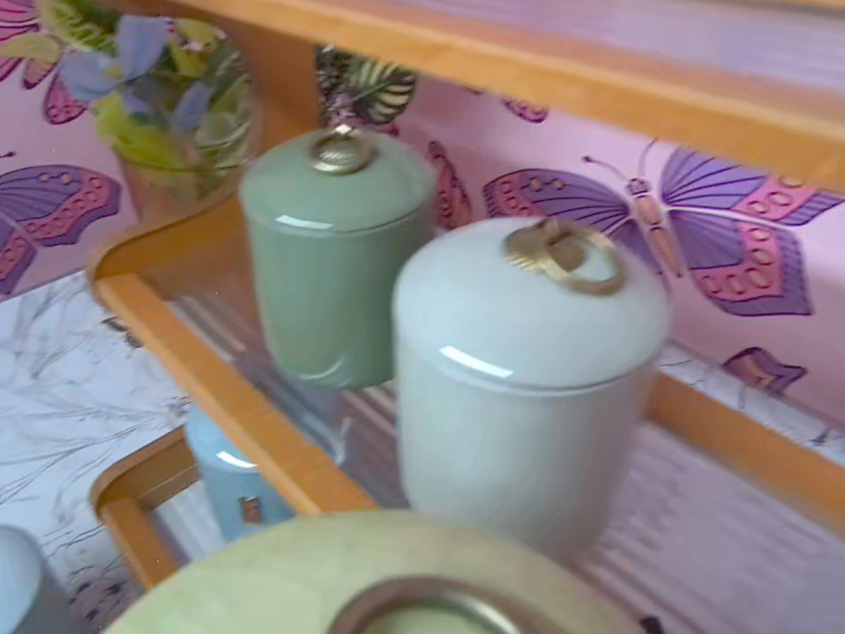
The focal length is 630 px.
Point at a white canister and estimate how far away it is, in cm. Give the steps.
Location: (532, 317)
Opposite edges: (396, 337), (641, 415)
Size in the image = √((641 - 396)² + (415 - 337)²) = 257 px
Actual size ≈ 6.8 cm
Depth = focal length · actual size / size in the image = 630 · 6.8 / 257 = 16.7 cm
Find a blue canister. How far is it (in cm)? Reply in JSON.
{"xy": [247, 502], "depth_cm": 31.7}
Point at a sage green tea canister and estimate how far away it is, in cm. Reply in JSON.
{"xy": [340, 194], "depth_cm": 21.8}
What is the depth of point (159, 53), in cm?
35.6
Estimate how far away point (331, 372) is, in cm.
25.2
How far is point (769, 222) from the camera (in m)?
0.462
